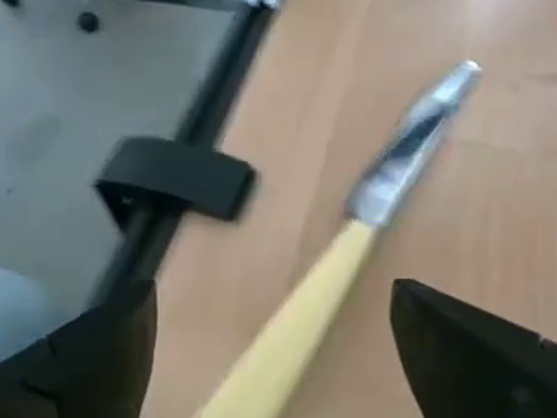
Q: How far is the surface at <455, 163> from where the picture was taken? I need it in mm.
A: 186 mm.
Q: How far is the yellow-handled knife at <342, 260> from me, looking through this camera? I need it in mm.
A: 159 mm.
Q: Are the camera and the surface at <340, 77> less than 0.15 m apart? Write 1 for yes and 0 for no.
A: 0
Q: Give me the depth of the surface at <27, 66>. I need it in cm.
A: 145.1 cm.
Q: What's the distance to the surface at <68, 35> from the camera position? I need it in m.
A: 1.535 m.
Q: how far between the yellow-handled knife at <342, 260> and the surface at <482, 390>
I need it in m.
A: 0.083 m.
